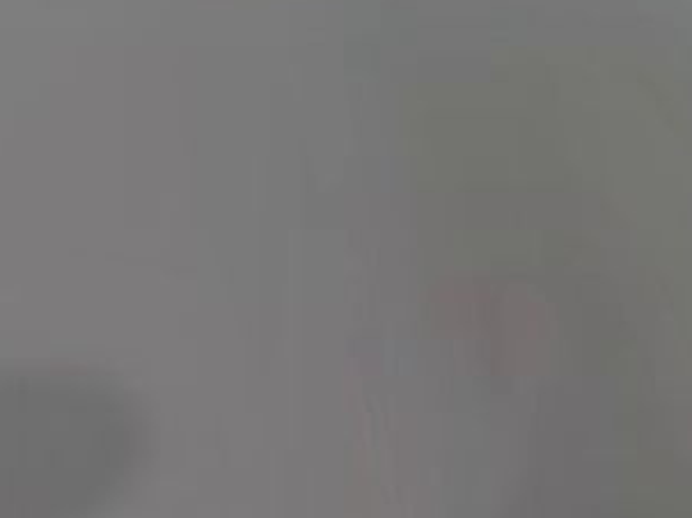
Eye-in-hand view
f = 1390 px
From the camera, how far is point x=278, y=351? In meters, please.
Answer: Depth: 0.371 meters.
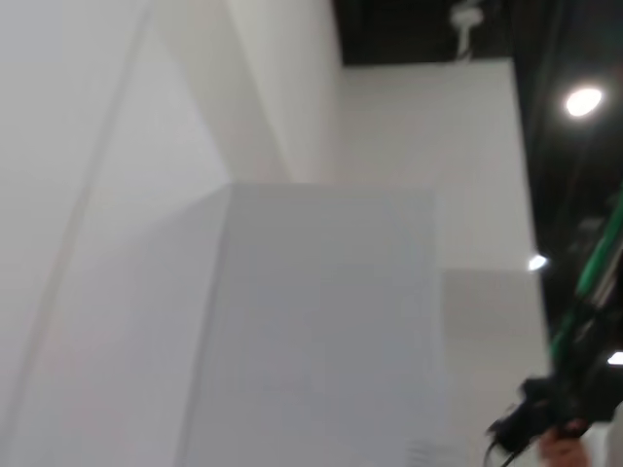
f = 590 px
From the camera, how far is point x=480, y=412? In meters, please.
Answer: Depth: 1.871 meters.
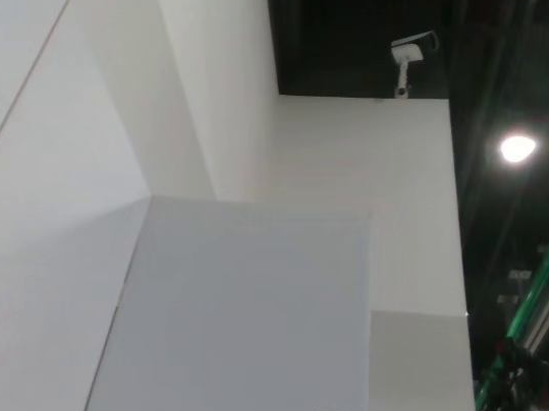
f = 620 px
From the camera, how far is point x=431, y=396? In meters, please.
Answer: Depth: 1.908 meters.
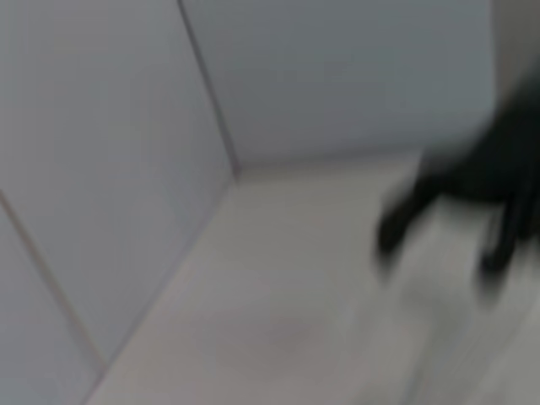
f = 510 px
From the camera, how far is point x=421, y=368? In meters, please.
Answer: Depth: 0.477 meters.
